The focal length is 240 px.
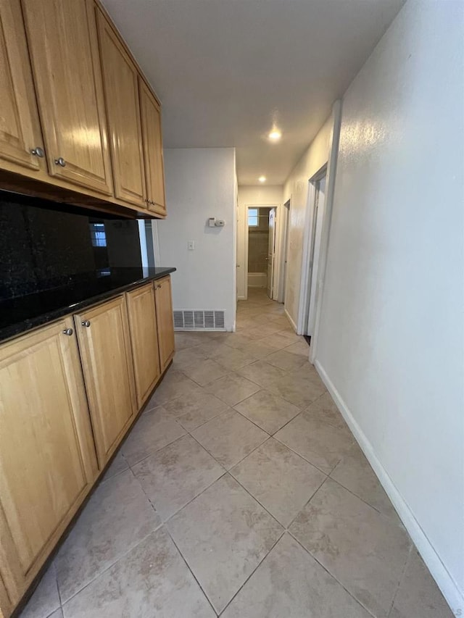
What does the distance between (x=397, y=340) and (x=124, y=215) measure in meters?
2.27

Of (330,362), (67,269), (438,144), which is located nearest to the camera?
(438,144)

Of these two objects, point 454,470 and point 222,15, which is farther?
point 222,15

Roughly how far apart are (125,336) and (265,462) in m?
1.12

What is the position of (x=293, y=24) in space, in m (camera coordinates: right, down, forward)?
(0.33, -1.53, 1.32)

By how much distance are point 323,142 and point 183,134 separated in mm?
1500

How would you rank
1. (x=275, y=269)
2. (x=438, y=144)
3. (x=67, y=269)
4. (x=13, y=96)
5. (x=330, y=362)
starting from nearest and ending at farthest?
1. (x=13, y=96)
2. (x=438, y=144)
3. (x=67, y=269)
4. (x=330, y=362)
5. (x=275, y=269)

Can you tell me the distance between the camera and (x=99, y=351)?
1209 mm

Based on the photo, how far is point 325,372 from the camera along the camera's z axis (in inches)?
87.6

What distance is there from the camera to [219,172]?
3170 mm

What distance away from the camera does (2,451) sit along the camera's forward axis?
28.6 inches

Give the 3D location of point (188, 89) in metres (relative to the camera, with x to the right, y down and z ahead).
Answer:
(-0.34, -1.71, 1.91)

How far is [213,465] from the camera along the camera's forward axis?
4.62 ft

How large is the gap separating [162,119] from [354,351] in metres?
2.70

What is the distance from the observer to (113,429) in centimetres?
134

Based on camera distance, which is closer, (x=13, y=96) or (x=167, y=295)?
(x=13, y=96)

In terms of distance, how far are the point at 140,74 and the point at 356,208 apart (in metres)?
1.77

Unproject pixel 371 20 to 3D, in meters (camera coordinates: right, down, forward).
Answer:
(0.74, -1.53, 1.30)

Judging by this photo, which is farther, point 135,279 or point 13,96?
point 135,279

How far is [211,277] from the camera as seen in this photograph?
11.3 feet

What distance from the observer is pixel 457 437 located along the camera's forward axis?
2.83 ft

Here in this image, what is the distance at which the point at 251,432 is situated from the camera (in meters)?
1.66

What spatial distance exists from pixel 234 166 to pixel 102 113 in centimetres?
211
